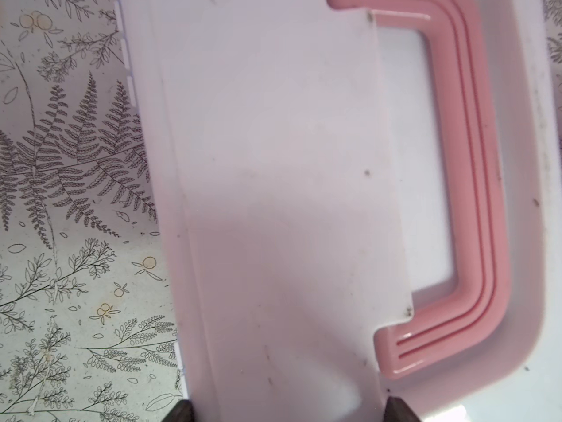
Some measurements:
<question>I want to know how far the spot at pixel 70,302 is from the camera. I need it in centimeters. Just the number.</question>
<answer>20.1</answer>
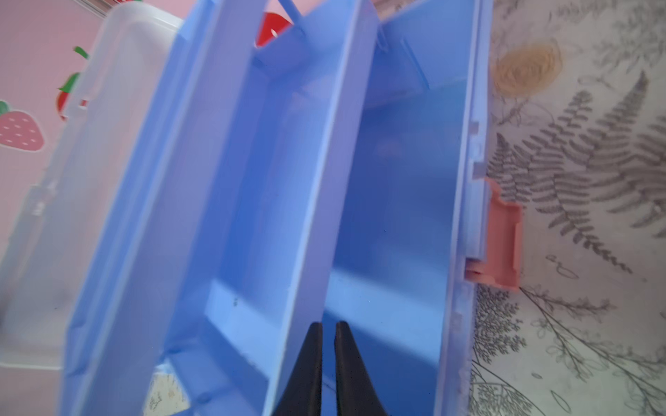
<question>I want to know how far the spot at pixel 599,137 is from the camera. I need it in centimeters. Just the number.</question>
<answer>13.6</answer>
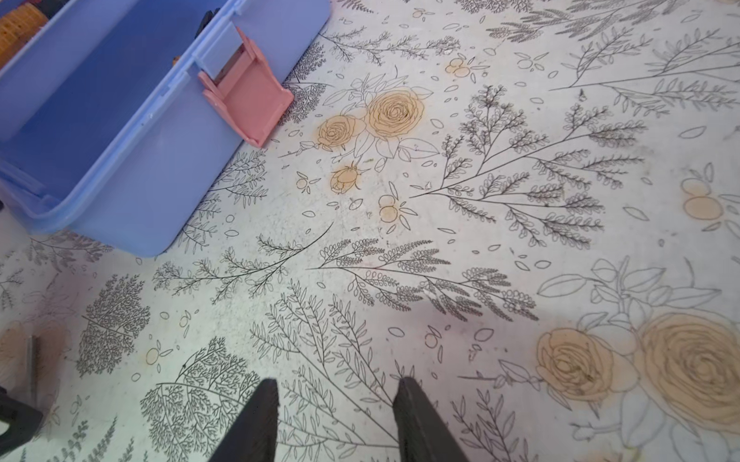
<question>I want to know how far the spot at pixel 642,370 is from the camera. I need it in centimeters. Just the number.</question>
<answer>13.8</answer>
